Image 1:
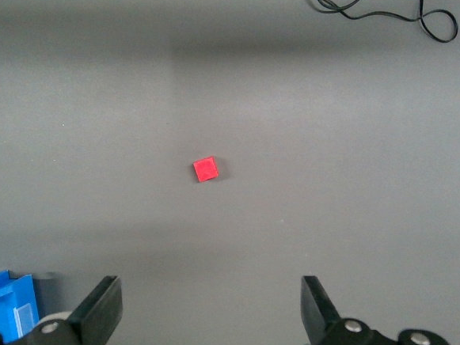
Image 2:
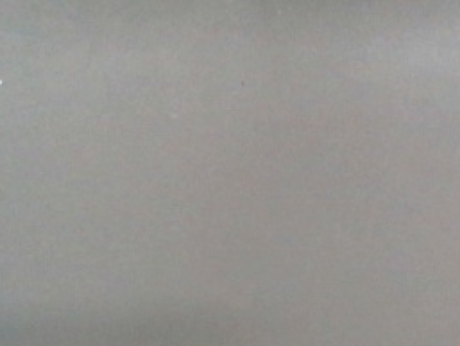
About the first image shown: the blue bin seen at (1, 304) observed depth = 58.8 cm.
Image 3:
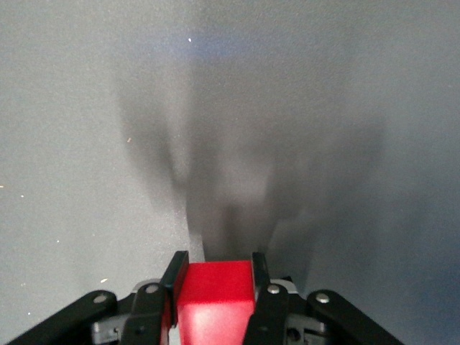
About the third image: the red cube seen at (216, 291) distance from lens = 12.8 cm.
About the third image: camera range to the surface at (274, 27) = 13.5 cm.
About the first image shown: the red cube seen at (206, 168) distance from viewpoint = 57.2 cm.
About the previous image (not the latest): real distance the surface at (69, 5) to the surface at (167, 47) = 8.4 cm.
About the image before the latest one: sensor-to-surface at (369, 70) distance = 56.5 cm.
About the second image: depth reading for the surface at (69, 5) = 59.7 cm.
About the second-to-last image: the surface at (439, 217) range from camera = 56.5 cm.
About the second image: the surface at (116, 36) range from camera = 59.3 cm.
